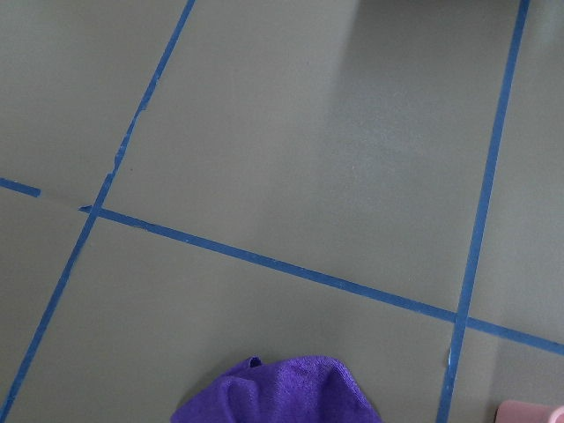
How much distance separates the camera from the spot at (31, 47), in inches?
20.6 in.
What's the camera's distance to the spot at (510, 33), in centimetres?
48.1 cm.
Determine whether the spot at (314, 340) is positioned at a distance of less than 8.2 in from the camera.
Nope.
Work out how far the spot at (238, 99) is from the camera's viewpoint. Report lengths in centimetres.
48.2 cm.
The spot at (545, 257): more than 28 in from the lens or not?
Nope.
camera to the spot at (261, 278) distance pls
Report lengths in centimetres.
42.0 cm.
